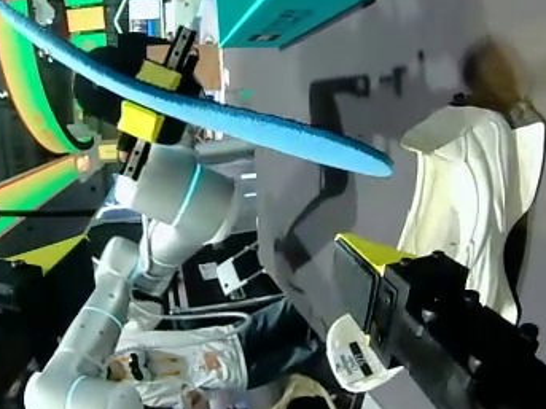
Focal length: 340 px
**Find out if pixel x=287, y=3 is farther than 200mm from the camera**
yes

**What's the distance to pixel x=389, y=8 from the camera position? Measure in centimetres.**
34.8cm or so.

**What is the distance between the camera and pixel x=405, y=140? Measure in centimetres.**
It's about 22.7cm away.

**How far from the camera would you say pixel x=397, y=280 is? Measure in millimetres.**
It's 80mm away.

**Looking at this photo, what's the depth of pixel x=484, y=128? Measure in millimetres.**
I'd estimate 200mm.

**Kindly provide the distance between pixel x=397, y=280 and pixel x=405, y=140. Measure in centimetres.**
They're about 17.1cm apart.

